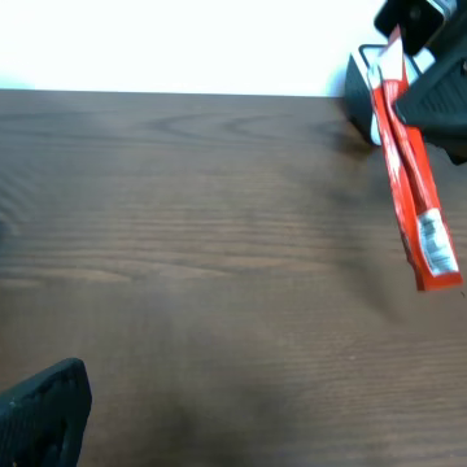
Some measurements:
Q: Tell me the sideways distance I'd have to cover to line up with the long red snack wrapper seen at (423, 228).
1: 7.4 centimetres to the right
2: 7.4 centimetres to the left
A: 1
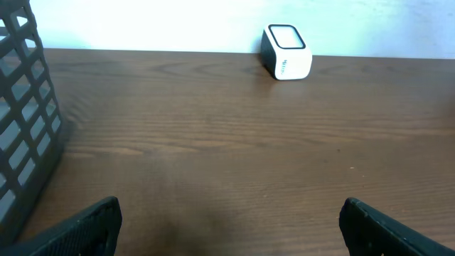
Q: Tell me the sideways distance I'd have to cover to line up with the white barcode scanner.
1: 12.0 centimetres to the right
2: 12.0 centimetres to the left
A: 1
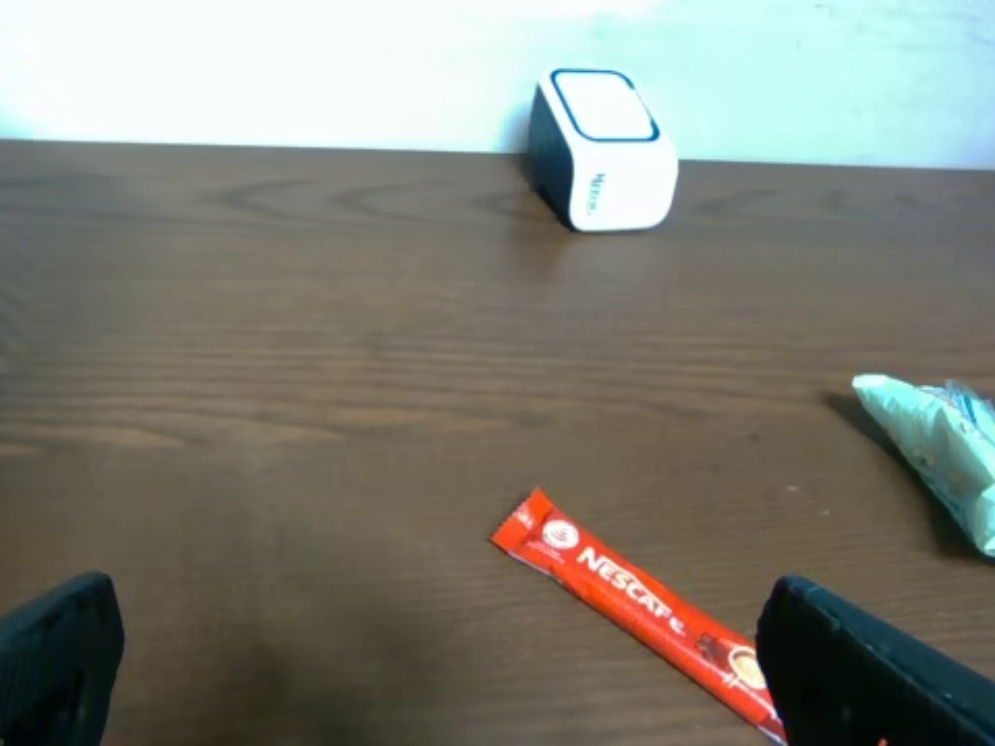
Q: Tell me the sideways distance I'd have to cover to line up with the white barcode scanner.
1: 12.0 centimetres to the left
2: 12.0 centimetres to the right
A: 2
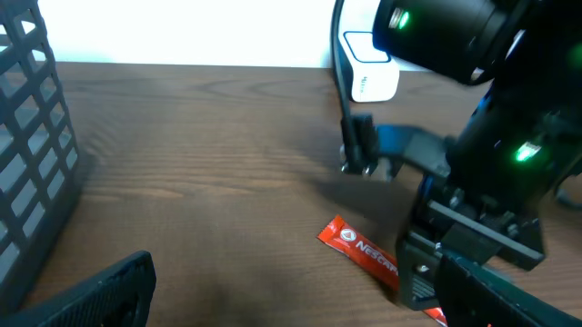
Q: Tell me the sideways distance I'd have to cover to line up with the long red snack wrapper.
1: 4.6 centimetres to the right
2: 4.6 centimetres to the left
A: 1
